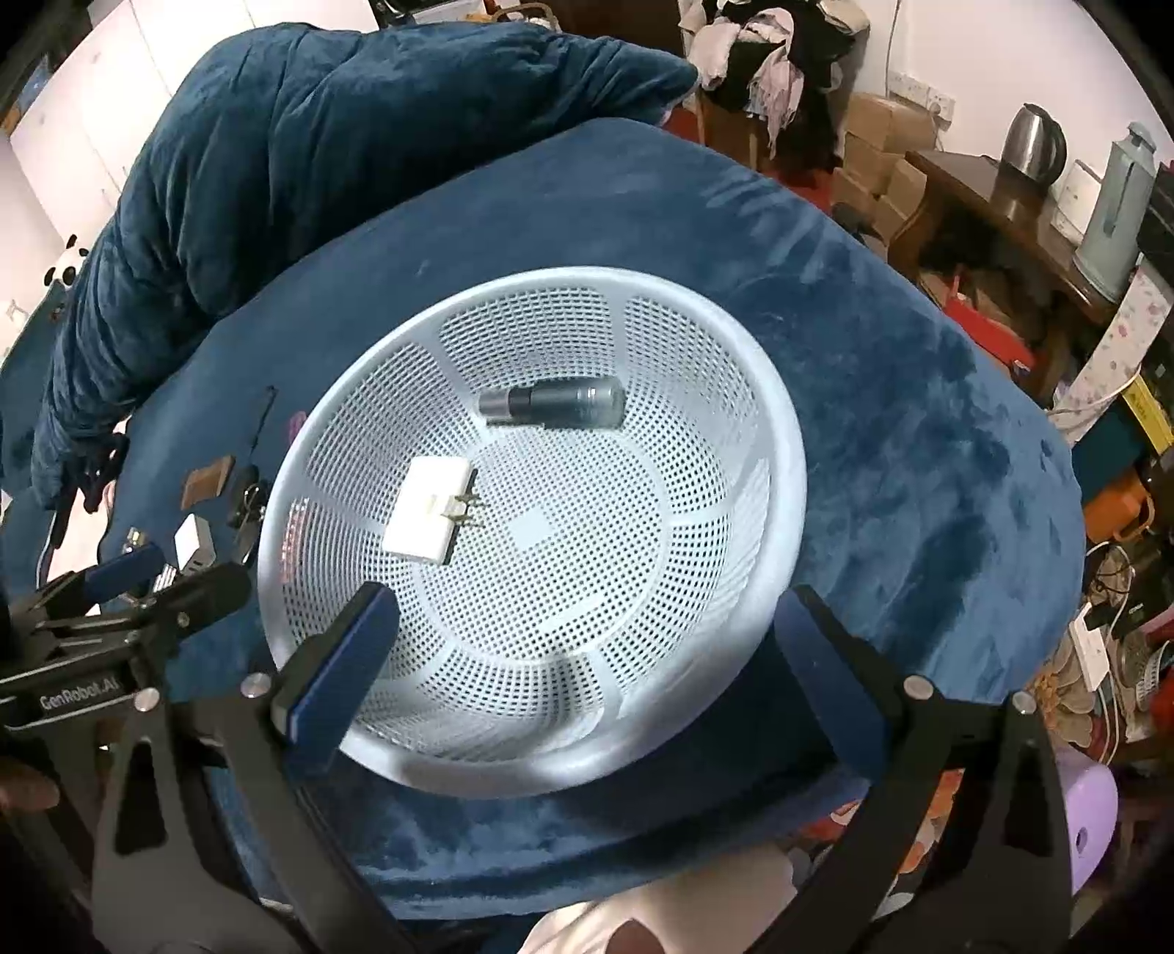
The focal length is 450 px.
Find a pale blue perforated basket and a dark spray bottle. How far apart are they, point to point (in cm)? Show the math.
Pale blue perforated basket: at (776, 412), depth ~ 15.6 cm
Dark spray bottle: at (555, 402), depth ~ 26.4 cm
Offset across the image ~ 9.0 cm
Depth offset = 26.4 - 15.6 = 10.8 cm
Distance = sqrt(offset across the image**2 + depth offset**2) = sqrt(9.0**2 + 10.8**2) = 14.1 cm
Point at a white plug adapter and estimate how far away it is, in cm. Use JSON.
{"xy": [426, 518], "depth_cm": 25.1}
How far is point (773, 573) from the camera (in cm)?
12.9
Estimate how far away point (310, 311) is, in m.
0.49
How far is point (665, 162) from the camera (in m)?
0.47
